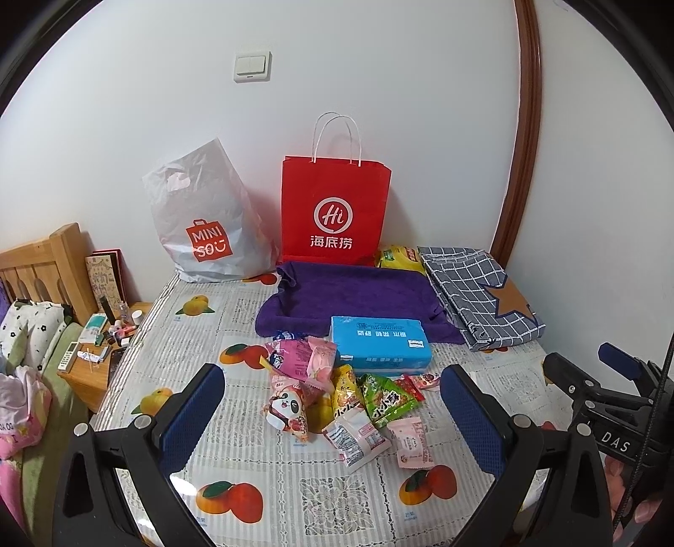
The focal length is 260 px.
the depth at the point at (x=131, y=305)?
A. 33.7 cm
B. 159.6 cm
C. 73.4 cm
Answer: C.
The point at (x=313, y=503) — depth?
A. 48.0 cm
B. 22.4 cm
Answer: B.
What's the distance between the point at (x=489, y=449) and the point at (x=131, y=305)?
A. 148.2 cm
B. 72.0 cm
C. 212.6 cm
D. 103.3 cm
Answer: D.
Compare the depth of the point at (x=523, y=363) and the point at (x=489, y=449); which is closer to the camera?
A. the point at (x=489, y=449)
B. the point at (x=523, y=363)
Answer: A.
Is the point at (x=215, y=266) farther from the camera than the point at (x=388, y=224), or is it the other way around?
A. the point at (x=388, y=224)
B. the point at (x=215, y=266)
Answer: A.
